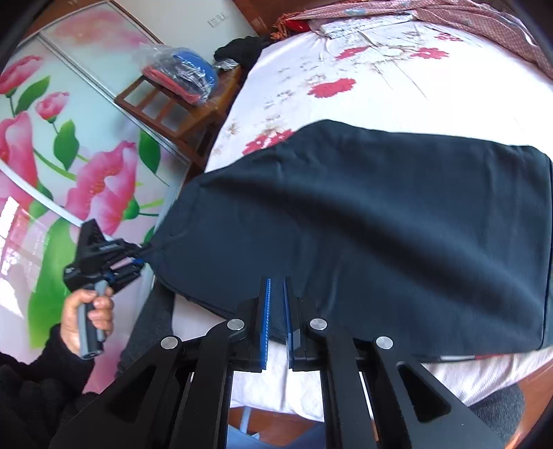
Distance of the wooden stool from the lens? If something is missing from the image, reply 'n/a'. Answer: Approximately 998mm.
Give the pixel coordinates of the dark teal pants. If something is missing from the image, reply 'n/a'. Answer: (363,221)
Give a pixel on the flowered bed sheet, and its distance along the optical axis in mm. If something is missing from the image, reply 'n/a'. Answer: (345,63), 389mm
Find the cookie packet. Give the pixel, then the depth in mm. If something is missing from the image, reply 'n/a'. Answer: n/a
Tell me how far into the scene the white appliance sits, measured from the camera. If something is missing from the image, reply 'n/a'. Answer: n/a
